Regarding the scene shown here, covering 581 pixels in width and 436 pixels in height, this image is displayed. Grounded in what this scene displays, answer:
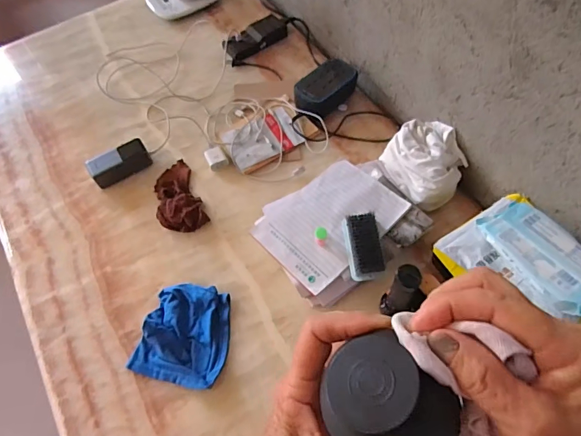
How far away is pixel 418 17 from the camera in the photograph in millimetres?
794

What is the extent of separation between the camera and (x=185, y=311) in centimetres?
79.3

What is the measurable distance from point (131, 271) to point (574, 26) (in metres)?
0.825

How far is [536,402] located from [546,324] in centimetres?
3.3

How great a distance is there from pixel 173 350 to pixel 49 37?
1.000m

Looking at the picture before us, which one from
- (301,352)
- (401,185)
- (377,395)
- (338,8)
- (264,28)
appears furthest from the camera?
(264,28)

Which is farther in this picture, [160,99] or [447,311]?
[160,99]

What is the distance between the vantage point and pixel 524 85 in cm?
66.6

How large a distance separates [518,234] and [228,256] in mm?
519

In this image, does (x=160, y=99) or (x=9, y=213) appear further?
(x=160, y=99)

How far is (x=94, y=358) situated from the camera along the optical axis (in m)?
0.775

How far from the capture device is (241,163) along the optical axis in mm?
959

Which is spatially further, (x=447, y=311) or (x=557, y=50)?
(x=557, y=50)

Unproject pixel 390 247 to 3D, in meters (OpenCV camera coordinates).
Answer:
(0.183, 0.055, 0.793)

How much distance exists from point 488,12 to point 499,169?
0.276 m

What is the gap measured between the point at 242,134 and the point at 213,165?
4.22 inches

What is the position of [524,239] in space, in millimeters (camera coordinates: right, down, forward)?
(369, 34, 683)

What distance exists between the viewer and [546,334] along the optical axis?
0.191 m

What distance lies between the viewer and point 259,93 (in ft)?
3.482

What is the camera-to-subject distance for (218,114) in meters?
1.032

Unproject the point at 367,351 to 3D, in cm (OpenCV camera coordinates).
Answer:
(3.8, 6.6, 21.2)

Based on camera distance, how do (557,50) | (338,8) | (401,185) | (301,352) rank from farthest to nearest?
(338,8) > (401,185) > (557,50) > (301,352)

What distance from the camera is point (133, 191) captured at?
0.958 m
